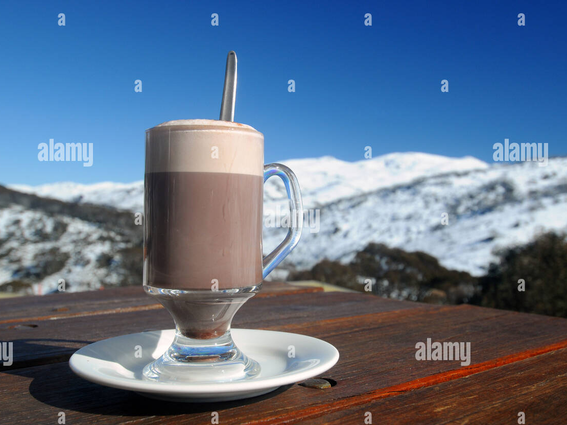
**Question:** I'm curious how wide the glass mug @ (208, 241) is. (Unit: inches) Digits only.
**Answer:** 3.2

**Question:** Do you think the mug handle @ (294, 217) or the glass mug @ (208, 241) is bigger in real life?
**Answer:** glass mug

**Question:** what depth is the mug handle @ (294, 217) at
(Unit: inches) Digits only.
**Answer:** 17.8

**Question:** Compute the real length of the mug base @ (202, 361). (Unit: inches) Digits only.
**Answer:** 2.5

